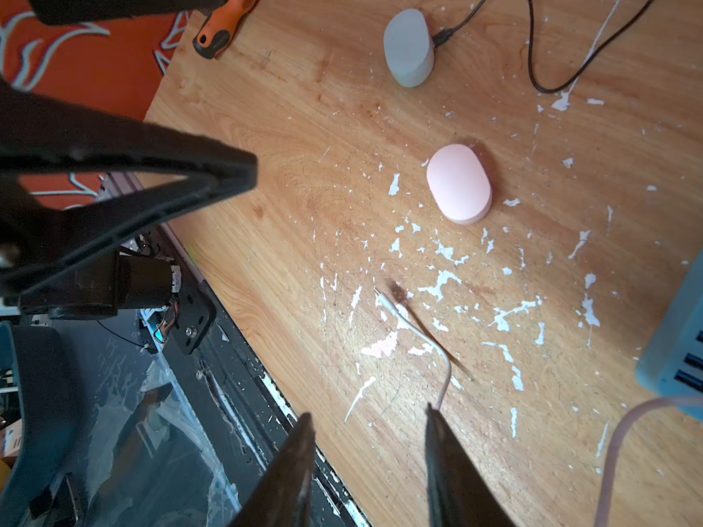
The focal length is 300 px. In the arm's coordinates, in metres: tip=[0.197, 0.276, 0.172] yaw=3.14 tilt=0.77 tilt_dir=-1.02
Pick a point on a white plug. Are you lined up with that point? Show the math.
White plug: at (381, 297)
Going straight down, the gripper lands at: (464, 360)
Offset right in the image ≈ -0.071 m
Offset up in the image ≈ 0.048 m
Image right, in the arm's axes = (cos(yaw), sin(yaw)) = (cos(3.14), sin(3.14)) = (-1.000, 0.002)
Image up, in the arm's axes = (-sin(yaw), cos(yaw)) = (-0.002, -1.000)
Move = offset right × image right + offset up × image up = -0.071 × (-1.000, 0.002) + 0.048 × (-0.002, -1.000) = (0.071, -0.048) m
New position = tip + move = (0.197, 0.276) + (0.071, -0.048) = (0.268, 0.228) m
Length of the move = √(0.071² + (-0.048)²) = 0.086 m
Lined up (within 0.02 m)? 0.086 ≥ 0.02, so no
